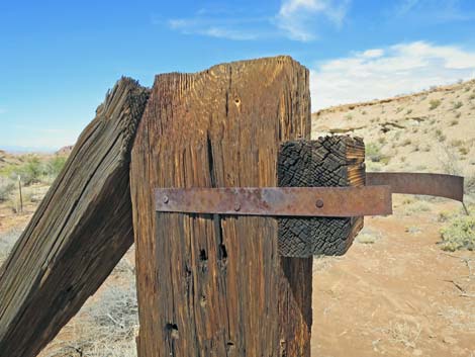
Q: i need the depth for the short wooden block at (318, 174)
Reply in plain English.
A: The distance from the camera to the short wooden block at (318, 174) is 87.3 centimeters.
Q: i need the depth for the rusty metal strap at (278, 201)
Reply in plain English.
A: The distance from the camera to the rusty metal strap at (278, 201) is 88.0 centimeters.
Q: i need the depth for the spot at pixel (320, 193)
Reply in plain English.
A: The distance from the camera to the spot at pixel (320, 193) is 86.1 centimeters.
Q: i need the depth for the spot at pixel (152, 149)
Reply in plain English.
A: The distance from the camera to the spot at pixel (152, 149) is 95.7 centimeters.
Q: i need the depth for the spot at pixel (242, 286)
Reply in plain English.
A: The distance from the camera to the spot at pixel (242, 286) is 90.9 centimeters.
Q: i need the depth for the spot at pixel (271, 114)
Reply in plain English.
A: The distance from the camera to the spot at pixel (271, 114) is 88.3 centimeters.
